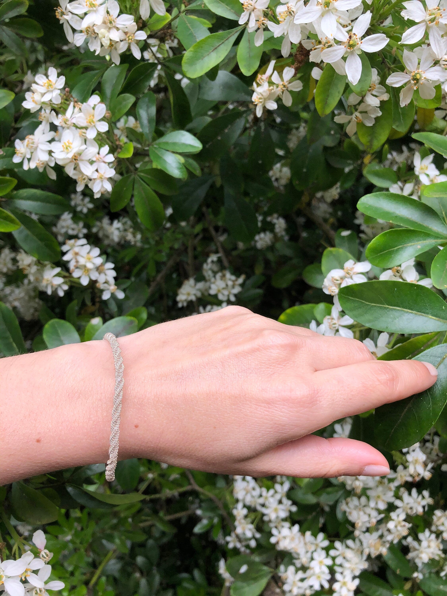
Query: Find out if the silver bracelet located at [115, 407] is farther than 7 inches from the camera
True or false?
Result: True.
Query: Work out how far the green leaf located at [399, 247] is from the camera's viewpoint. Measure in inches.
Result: 10.8 inches.
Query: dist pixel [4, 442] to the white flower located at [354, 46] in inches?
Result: approx 9.6 inches
